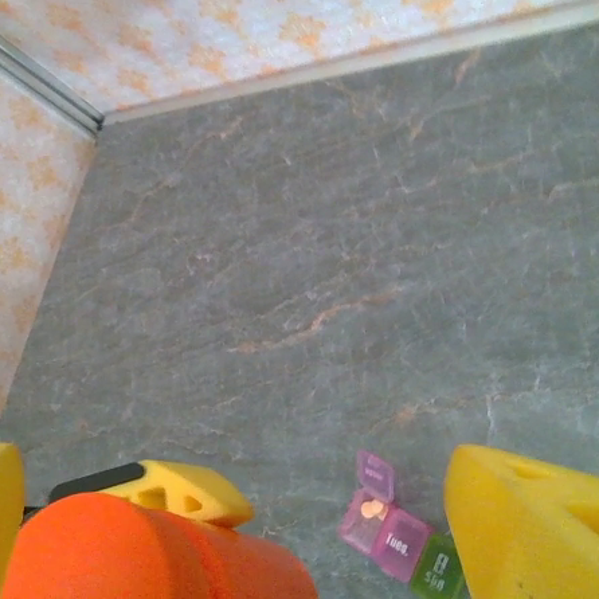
When rendering a z-buffer whose values increase with distance from the camera, which has the larger value, the cap at pixel x=148, y=552 or the small orange pill at pixel x=374, y=508? Answer: the small orange pill
Pushing it toward the image centre, which direction does the cap at pixel x=148, y=552 go: right or left? Answer: right
If a caption for this image read 'the cap at pixel x=148, y=552 is on the right, the small orange pill at pixel x=374, y=508 is on the left', would the caption contain an error? Answer: yes
